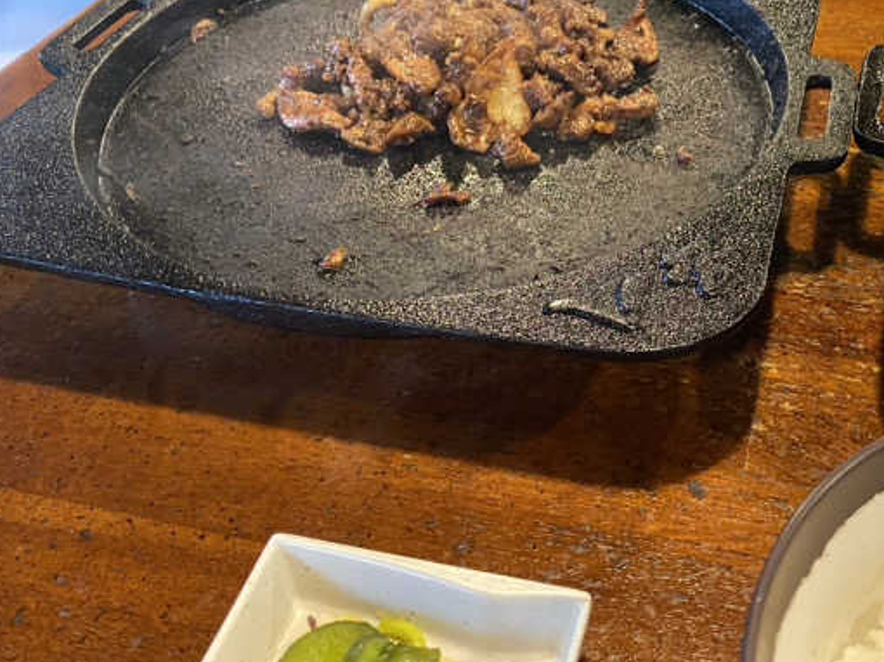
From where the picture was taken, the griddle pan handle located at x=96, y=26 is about 444 millimetres away.
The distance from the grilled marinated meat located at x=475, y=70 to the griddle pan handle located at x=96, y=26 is 133 millimetres.
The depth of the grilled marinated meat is 431 millimetres.
